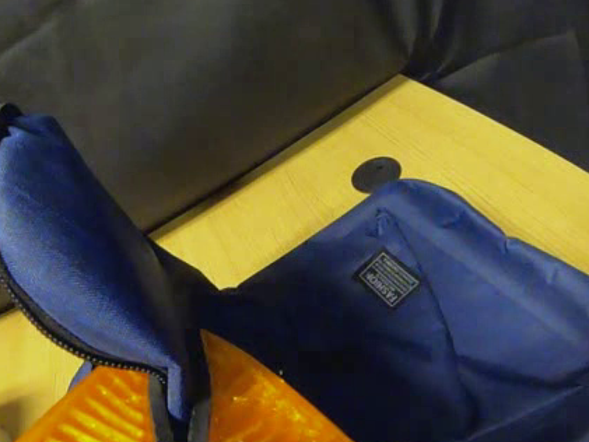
[request] Note to self: check how much farther the point at (21, 48) is from the camera than the point at (161, 336). Round it.
[reply] 21 centimeters.
[request] How far is the point at (393, 116) from the point at (378, 115)? Round it.
[reply] 2 centimeters.
[request] How far away does the point at (378, 115) sit from the point where this was shot? Round it.
[reply] 54 centimeters.
[request] Is the point at (200, 74) nearer the camera than the point at (281, 168), or is it the reverse?
[reply] The point at (200, 74).
[request] How far back from the lens is the point at (393, 116)? Round it.
[reply] 53 centimeters.
[request] Depth reading at the point at (528, 34)? Round it.
[reply] 57 centimeters.
